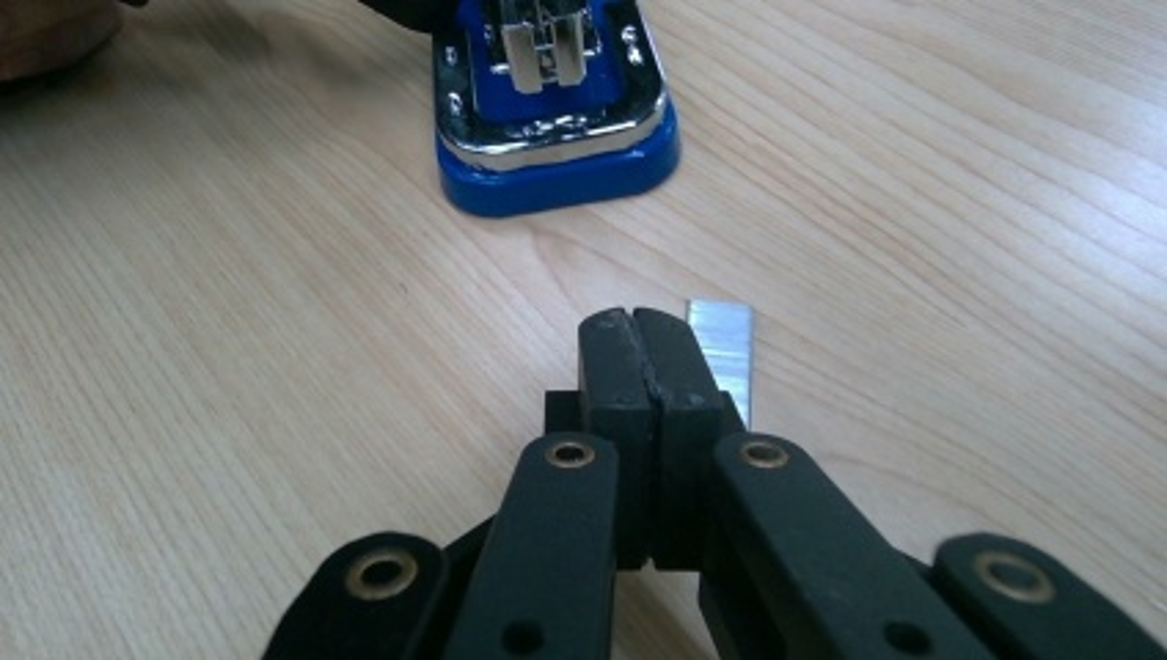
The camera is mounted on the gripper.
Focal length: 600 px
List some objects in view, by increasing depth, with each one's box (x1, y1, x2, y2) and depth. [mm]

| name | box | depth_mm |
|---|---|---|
| silver metal strip | [501, 0, 542, 94] | 111 |
| silver metal strip | [553, 14, 586, 85] | 112 |
| blue stapler | [361, 0, 680, 217] | 134 |

